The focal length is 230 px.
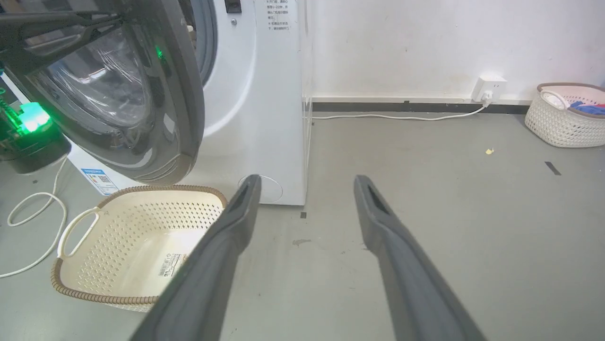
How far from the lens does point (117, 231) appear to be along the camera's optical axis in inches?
20.99

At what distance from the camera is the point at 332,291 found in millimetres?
507

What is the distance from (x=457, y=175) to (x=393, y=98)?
38.5cm

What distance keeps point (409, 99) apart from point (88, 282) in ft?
3.59

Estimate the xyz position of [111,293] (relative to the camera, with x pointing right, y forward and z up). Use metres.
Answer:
(-0.422, 0.487, -0.232)

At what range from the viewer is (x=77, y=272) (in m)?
0.42

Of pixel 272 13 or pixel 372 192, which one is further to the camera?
pixel 272 13

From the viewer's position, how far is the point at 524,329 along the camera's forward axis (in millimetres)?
442

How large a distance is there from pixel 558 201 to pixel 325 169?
0.69 m

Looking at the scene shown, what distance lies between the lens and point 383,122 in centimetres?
90.9

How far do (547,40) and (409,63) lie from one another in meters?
0.47

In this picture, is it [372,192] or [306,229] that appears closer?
[372,192]

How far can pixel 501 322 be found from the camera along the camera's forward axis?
453 millimetres

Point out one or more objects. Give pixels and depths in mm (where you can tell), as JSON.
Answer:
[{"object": "cream perforated basket", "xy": [137, 237], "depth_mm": 580}, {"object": "white washing machine", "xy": [264, 103], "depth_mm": 433}, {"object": "wall socket", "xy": [489, 88], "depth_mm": 858}, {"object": "open door", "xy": [142, 94]}]

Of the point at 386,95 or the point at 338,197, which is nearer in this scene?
the point at 338,197

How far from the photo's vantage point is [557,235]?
1.877ft

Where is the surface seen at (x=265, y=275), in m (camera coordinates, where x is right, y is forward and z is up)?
(-0.092, 0.538, -0.206)

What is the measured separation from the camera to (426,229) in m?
0.60
